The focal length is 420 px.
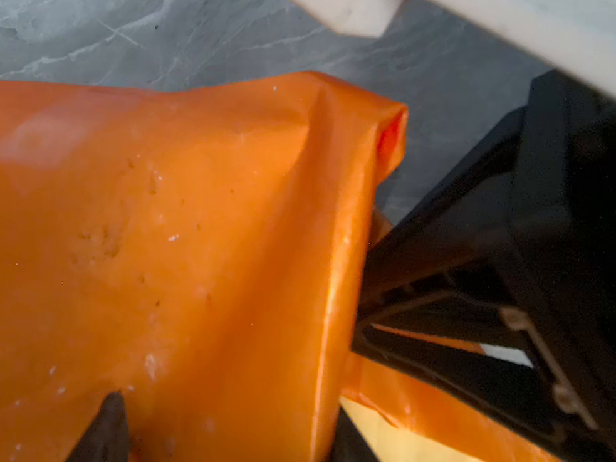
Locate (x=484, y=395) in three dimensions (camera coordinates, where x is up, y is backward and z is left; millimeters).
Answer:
(-38, -124, -42)

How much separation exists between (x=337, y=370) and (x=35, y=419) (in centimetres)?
7.1

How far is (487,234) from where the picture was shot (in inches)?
3.41

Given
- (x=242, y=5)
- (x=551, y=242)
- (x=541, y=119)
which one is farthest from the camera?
(x=242, y=5)

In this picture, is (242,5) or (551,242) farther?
(242,5)

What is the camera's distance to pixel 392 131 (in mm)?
89

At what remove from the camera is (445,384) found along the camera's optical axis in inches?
5.22

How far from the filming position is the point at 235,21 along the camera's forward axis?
7.22 inches

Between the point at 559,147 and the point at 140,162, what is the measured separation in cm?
8.8

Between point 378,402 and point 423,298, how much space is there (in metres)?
0.062

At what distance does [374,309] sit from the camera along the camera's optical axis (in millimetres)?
131

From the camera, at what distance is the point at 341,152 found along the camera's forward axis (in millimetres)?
85

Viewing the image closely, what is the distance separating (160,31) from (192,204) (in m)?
0.132

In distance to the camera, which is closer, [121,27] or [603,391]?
[603,391]

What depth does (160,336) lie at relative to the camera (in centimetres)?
9.3

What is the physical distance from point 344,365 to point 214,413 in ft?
0.091

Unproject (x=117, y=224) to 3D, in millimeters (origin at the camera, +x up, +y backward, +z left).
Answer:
(1, -95, 46)

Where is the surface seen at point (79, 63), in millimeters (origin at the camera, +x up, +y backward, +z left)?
(78, -187, 115)

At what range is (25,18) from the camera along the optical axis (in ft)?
0.629

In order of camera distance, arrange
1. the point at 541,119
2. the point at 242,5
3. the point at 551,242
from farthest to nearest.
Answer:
the point at 242,5
the point at 541,119
the point at 551,242

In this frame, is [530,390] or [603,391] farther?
[530,390]

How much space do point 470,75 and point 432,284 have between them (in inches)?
3.97

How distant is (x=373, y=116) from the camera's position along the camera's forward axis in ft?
0.281
